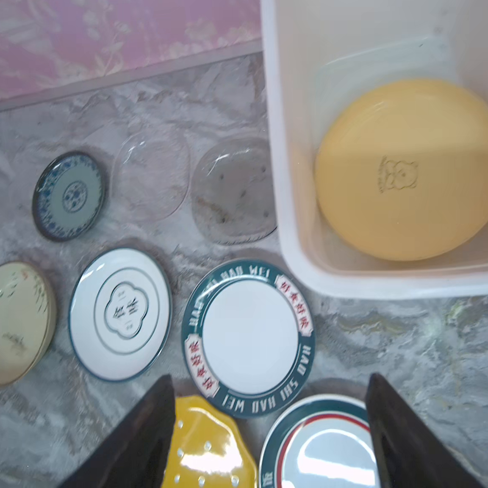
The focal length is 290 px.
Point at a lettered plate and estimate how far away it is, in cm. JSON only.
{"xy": [247, 326], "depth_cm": 38.1}
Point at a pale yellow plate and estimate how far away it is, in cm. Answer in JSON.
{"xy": [13, 309], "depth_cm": 48.8}
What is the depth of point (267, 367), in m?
0.36
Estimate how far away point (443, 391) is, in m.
0.32
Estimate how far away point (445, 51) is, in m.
0.38
